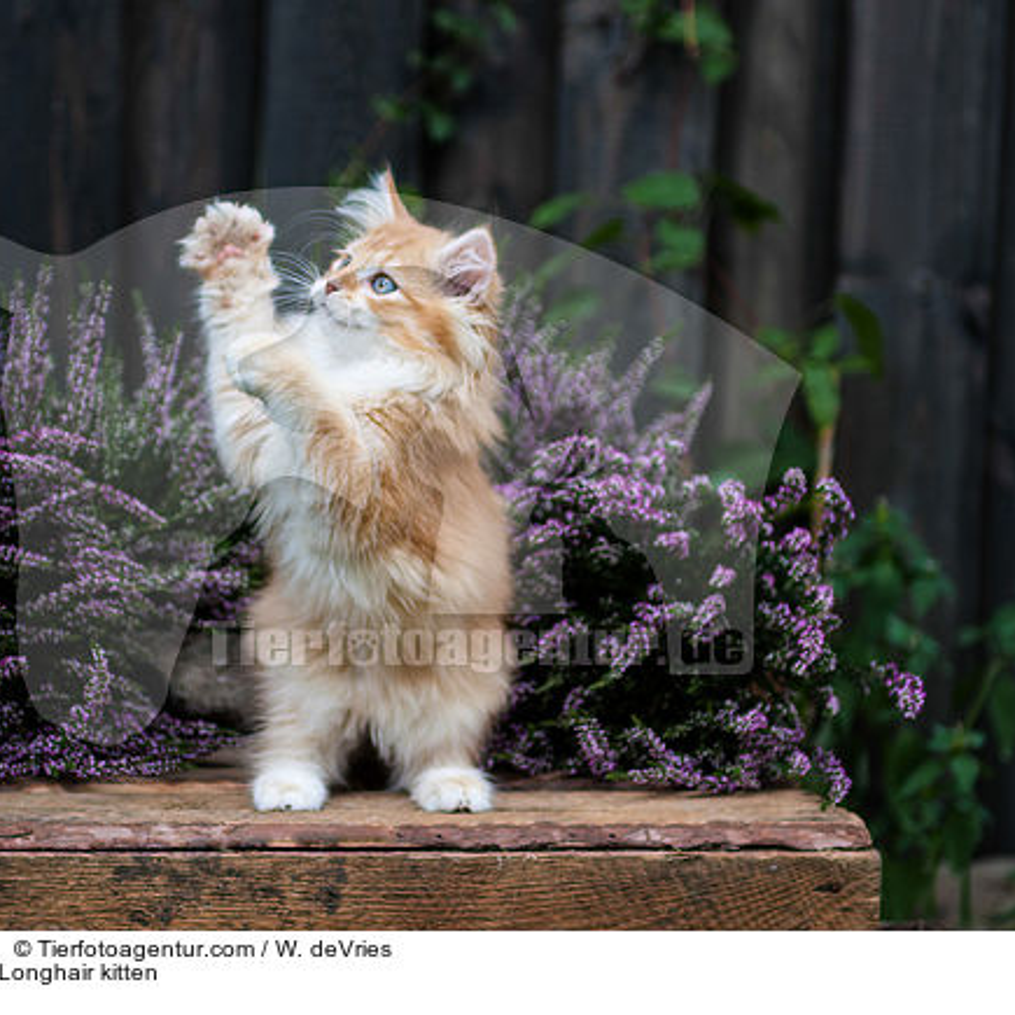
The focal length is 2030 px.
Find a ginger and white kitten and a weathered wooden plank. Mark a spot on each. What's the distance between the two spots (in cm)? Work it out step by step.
Ginger and white kitten: at (365, 491), depth ≈ 94.4 cm
Weathered wooden plank: at (395, 892), depth ≈ 94.3 cm
Offset in the image plane ≈ 18.7 cm
Depth offset = 94.4 − 94.3 = 0.1 cm
Distance = √(offset in the image plane² + depth offset²) = √(18.7² + 0.1²) = 18.7 cm
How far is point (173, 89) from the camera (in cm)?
132.6
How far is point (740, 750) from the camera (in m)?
1.038
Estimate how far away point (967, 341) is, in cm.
139.3
